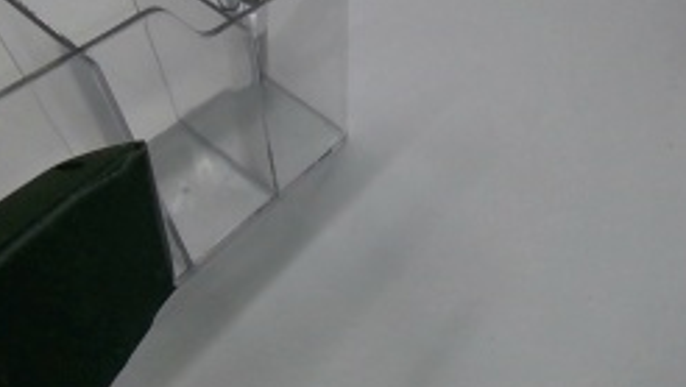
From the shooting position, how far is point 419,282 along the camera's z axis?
21.1 centimetres

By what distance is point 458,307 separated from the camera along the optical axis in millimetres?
205

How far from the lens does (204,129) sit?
0.591 feet

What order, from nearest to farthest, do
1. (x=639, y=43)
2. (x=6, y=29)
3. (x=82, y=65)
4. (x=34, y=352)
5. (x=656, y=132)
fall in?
(x=34, y=352), (x=82, y=65), (x=6, y=29), (x=656, y=132), (x=639, y=43)

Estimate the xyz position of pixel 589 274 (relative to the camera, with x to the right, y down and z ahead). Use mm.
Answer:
(90, 29, 210)

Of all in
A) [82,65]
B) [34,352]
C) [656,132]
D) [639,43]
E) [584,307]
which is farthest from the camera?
[639,43]

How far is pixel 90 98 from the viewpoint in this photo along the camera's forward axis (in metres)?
0.14

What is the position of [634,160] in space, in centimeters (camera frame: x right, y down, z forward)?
(12.2, -1.4, 24.1)

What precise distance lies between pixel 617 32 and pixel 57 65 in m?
0.25

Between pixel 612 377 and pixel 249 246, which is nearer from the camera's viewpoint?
pixel 612 377

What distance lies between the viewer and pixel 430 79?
10.63 inches

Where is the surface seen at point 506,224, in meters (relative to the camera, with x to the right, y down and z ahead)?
(0.062, 0.012, 0.224)

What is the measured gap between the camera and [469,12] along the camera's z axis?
0.30 meters

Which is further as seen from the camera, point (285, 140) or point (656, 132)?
point (656, 132)

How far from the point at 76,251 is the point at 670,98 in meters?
0.26

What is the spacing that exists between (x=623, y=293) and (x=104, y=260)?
183 mm

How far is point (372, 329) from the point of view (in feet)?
0.66

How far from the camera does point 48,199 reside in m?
0.08

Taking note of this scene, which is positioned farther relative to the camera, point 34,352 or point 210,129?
point 210,129

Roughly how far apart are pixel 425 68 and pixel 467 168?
59 mm

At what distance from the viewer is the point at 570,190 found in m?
0.23

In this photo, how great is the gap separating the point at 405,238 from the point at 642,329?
0.295 ft
